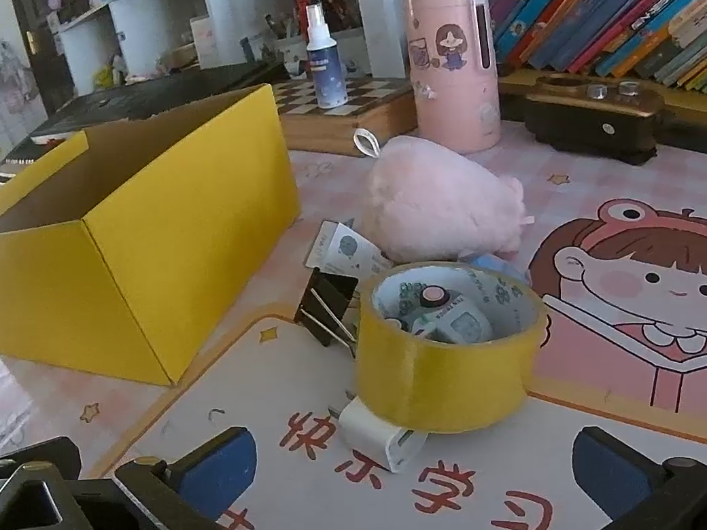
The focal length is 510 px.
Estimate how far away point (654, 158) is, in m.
0.434
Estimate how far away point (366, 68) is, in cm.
76.5
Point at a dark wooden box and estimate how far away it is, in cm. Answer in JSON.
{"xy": [593, 121], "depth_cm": 42.6}
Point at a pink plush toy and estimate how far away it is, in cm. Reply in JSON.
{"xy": [436, 209], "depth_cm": 28.7}
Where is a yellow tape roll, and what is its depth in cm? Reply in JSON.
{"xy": [446, 349], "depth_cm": 19.1}
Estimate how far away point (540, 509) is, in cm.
19.5
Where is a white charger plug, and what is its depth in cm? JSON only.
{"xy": [381, 439], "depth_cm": 20.8}
